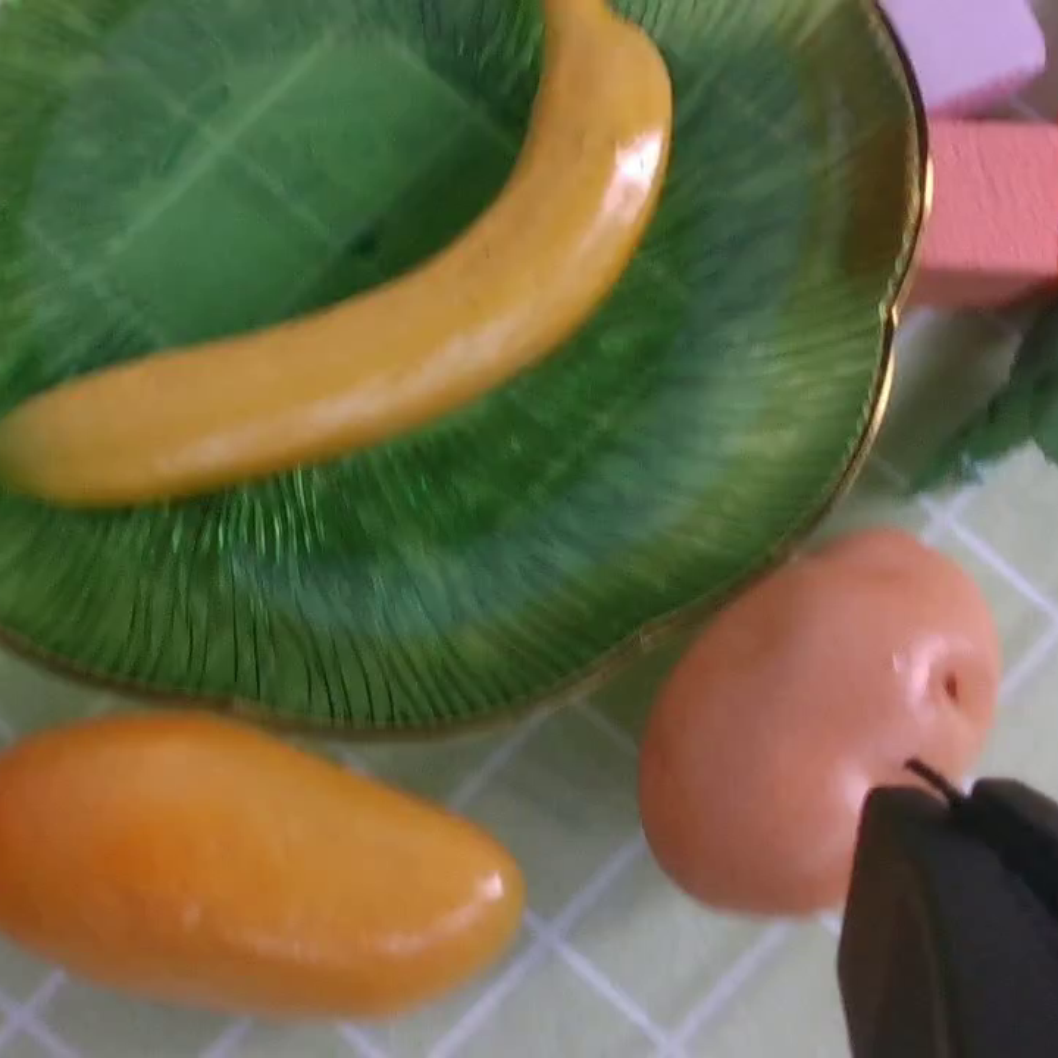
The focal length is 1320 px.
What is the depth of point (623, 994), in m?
0.321
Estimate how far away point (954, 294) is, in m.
0.304
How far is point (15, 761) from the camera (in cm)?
26.3
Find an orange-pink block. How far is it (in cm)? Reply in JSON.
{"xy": [992, 232], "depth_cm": 28.4}
